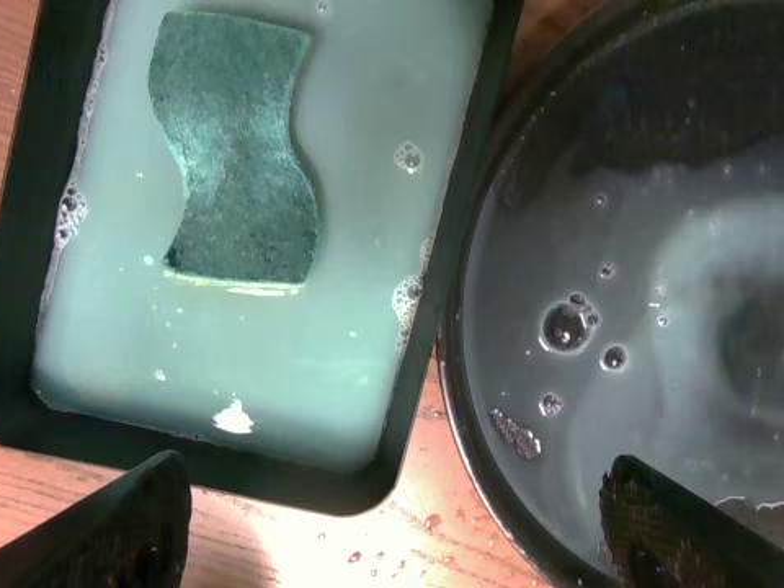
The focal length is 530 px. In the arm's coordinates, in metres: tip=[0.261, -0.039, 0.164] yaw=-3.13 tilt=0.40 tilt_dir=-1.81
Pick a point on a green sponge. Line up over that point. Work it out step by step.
Green sponge: at (234, 149)
Going straight down, the gripper lands at: (360, 339)
Offset right in the image ≈ -0.059 m
Offset up in the image ≈ 0.089 m
Image right, in the arm's axes = (cos(yaw), sin(yaw)) = (cos(-3.13), sin(-3.13)) = (-1.000, -0.012)
Image up, in the arm's axes = (-sin(yaw), cos(yaw)) = (0.012, -1.000)
Move = offset right × image right + offset up × image up = -0.059 × (-1.000, -0.012) + 0.089 × (0.012, -1.000) = (0.060, -0.088) m
Target = tip + move = (0.261, -0.039) + (0.060, -0.088) = (0.321, -0.127) m
Length of the move = √(0.060² + (-0.088)²) = 0.107 m
Lined up already (within 0.02 m)? 0.107 ≥ 0.02, so no
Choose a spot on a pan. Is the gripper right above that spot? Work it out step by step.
Pan: at (525, 329)
Going straight down, the gripper lands at: (360, 339)
Offset right in the image ≈ 0.084 m
Offset up in the image ≈ 0.005 m
Image right, in the arm's axes = (cos(yaw), sin(yaw)) = (cos(-3.13), sin(-3.13)) = (-1.000, -0.012)
Image up, in the arm's axes = (-sin(yaw), cos(yaw)) = (0.012, -1.000)
Move = offset right × image right + offset up × image up = 0.084 × (-1.000, -0.012) + 0.005 × (0.012, -1.000) = (-0.084, -0.006) m
Target = tip + move = (0.261, -0.039) + (-0.084, -0.006) = (0.177, -0.045) m
Length of the move = √((-0.084)² + (-0.006)²) = 0.084 m
Lined up (within 0.02 m)? 0.084 ≥ 0.02, so no
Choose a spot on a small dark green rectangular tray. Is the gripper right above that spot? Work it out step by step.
Small dark green rectangular tray: at (4, 329)
Going straight down, the gripper lands at: (360, 339)
Offset right in the image ≈ -0.158 m
Offset up in the image ≈ 0.007 m
Image right, in the arm's axes = (cos(yaw), sin(yaw)) = (cos(-3.13), sin(-3.13)) = (-1.000, -0.012)
Image up, in the arm's axes = (-sin(yaw), cos(yaw)) = (0.012, -1.000)
Move = offset right × image right + offset up × image up = -0.158 × (-1.000, -0.012) + 0.007 × (0.012, -1.000) = (0.158, -0.005) m
Target = tip + move = (0.261, -0.039) + (0.158, -0.005) = (0.419, -0.044) m
Length of the move = √(0.158² + (-0.005)²) = 0.158 m
Lined up (within 0.02 m)? 0.158 ≥ 0.02, so no
